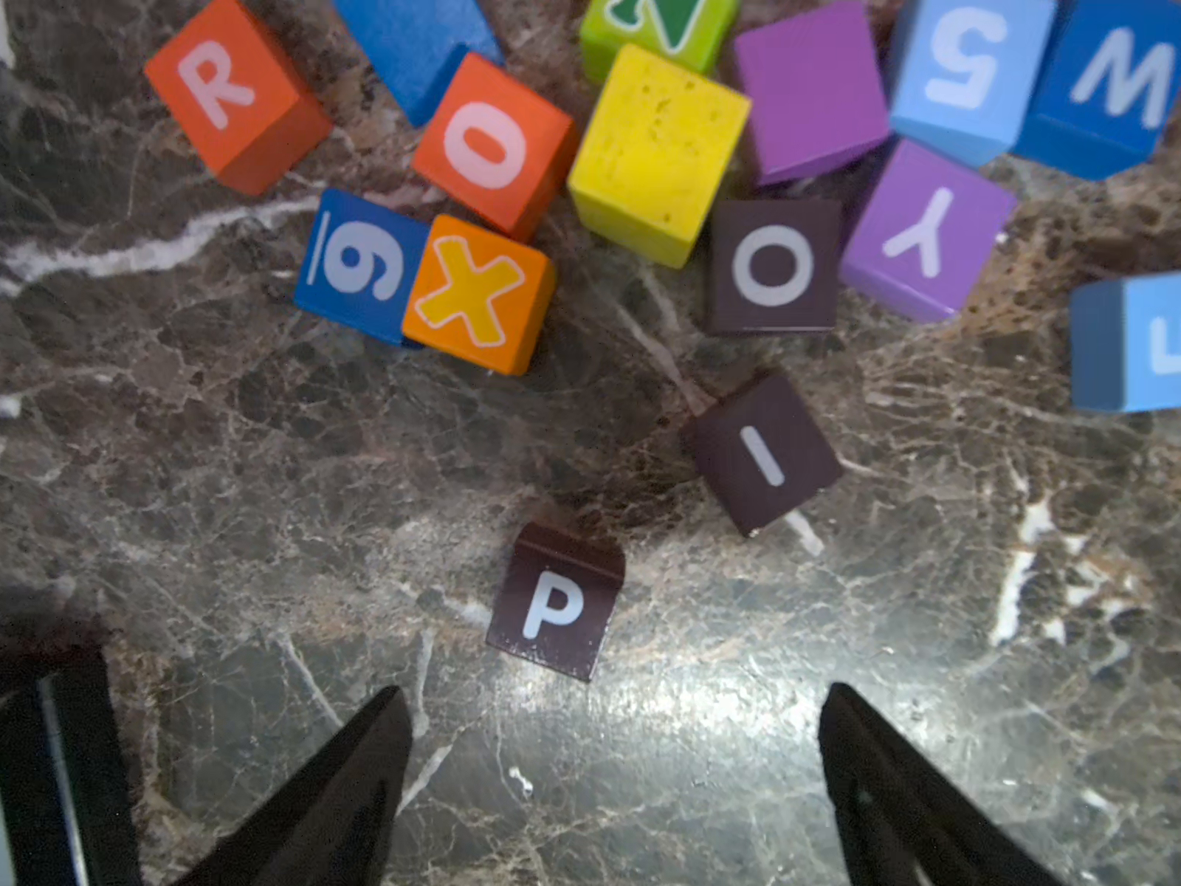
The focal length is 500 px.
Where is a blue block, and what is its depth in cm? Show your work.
Location: (1168, 334)
Edges: (1162, 275), (1175, 406)
Span in pixels = √((1175 - 1162)² + (406 - 275)²) = 132 px
Physical span ≈ 2.9 cm
Depth = focal length · physical span / span in pixels = 500 · 2.9 / 132 = 11.0 cm
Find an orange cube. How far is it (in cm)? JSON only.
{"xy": [499, 139], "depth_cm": 11.8}
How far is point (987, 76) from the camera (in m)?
0.111
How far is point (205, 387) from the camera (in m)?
0.144
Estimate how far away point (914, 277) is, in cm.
11.6
